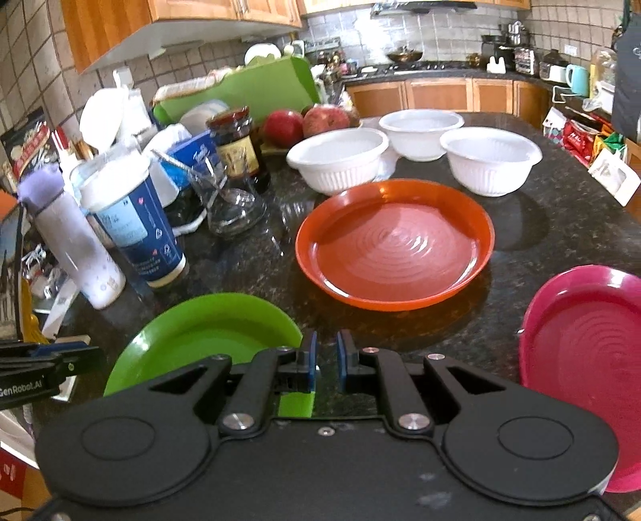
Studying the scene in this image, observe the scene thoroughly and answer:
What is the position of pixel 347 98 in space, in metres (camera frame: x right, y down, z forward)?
(0.126, -1.216, 1.956)

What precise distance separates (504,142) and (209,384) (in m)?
0.420

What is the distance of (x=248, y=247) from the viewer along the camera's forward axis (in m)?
0.337

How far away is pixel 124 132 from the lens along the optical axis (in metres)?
0.387

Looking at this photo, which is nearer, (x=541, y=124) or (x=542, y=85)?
(x=542, y=85)

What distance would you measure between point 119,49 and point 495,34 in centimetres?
315.8

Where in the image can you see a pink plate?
(589, 353)

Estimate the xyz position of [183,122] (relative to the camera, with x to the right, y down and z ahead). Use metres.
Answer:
(-0.304, -0.294, 0.515)

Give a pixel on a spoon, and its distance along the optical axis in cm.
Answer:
(228, 200), 35.9 cm

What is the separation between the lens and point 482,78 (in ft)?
6.318

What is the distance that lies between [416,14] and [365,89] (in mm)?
1079

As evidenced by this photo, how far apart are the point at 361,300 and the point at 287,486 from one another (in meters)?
0.185

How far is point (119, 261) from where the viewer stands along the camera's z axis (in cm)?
38.7

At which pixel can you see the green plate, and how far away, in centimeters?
(200, 332), 24.5 centimeters

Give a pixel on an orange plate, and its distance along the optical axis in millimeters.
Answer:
(395,244), 283 millimeters

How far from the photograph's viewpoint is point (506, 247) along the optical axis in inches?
10.03

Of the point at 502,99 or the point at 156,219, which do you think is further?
the point at 502,99

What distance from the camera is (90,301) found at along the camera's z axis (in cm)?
29.9

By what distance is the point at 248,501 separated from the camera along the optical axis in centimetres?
3.5

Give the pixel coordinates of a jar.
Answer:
[236, 144]

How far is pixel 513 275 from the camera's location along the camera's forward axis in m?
0.228

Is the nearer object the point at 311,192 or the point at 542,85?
the point at 311,192
